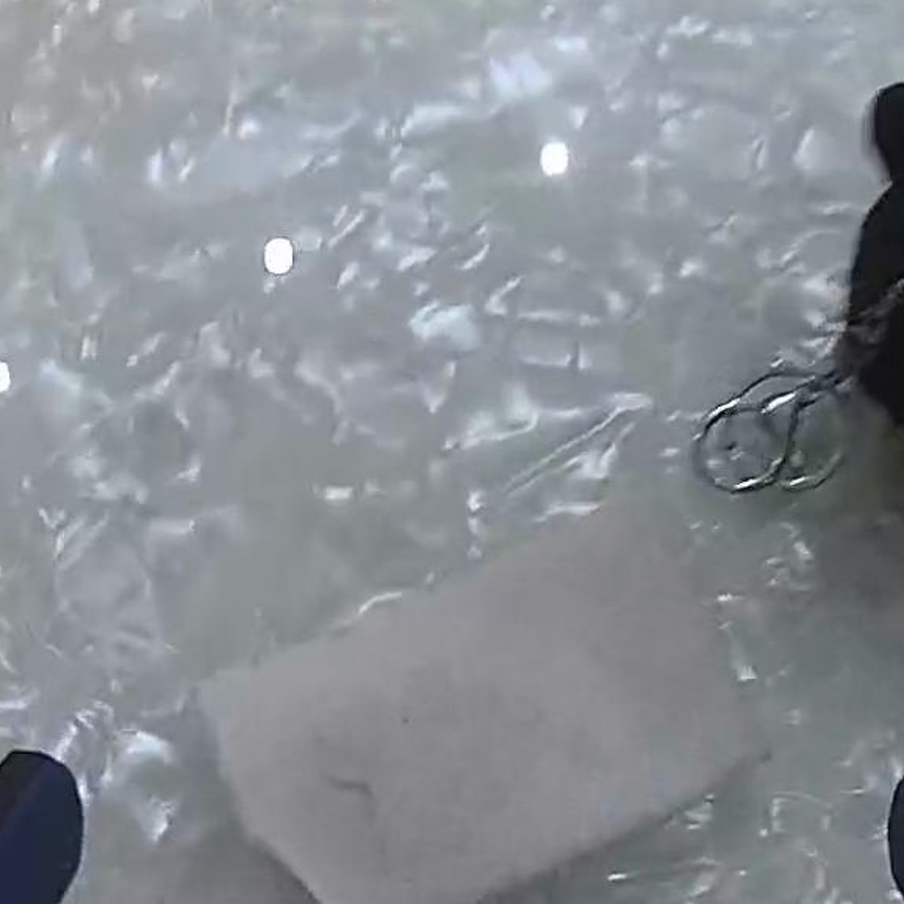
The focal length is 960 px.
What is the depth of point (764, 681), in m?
0.182
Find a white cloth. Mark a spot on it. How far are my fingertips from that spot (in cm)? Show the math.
Where the fingertips would meet: pixel (472, 722), depth ≈ 13.1 cm
White cloth: pixel (495, 723), depth ≈ 15.8 cm
Ahead = object depth - fingertip depth = 15.8 - 13.1 = 2.7 cm
Right of the fingertips ≈ 0.4 cm
Down from the fingertips ≈ 0.8 cm
Straight-line distance = sqrt(ahead^2 + right^2 + down^2) = sqrt(2.7^2 + 0.4^2 + 0.8^2) = 2.8 cm
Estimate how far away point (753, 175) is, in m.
0.229
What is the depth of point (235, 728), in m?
0.156
